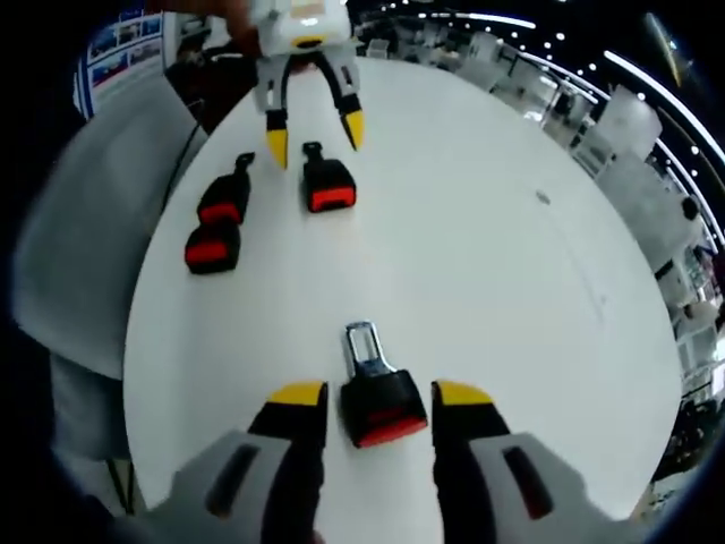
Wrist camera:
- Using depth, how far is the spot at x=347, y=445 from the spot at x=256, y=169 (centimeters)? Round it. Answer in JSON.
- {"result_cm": 33}
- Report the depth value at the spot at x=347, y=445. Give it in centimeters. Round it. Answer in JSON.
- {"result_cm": 14}
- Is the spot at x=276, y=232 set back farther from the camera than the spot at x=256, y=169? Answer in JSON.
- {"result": false}
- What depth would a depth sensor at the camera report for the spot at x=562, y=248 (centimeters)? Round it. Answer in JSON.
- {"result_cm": 28}
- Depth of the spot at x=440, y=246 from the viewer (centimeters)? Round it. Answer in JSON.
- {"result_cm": 24}
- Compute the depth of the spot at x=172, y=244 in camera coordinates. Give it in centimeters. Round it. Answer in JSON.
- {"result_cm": 20}
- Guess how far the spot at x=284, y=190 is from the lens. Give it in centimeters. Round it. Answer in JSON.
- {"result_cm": 25}
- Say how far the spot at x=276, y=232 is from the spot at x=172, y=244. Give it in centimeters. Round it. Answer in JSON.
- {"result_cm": 13}
